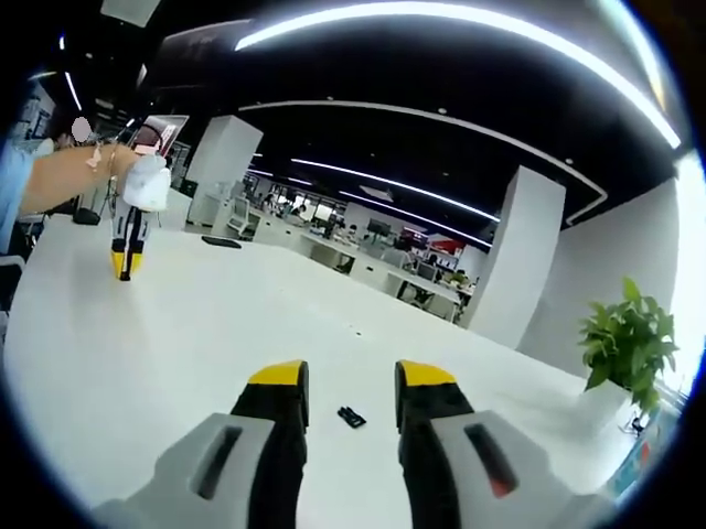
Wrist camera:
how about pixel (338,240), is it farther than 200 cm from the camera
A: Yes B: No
A
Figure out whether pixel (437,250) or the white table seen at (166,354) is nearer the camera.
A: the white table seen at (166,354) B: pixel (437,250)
A
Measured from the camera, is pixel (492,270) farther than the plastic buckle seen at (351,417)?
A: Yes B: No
A
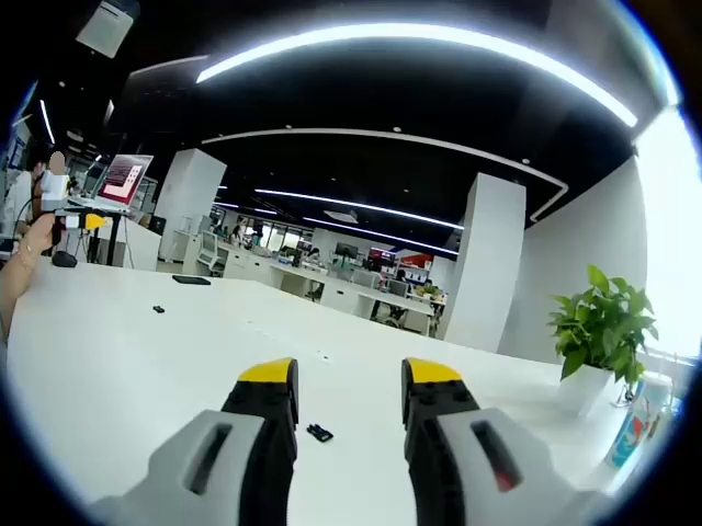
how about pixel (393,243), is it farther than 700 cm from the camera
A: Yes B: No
B
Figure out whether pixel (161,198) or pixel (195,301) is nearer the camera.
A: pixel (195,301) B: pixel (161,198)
A
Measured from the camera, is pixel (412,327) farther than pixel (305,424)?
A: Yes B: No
A
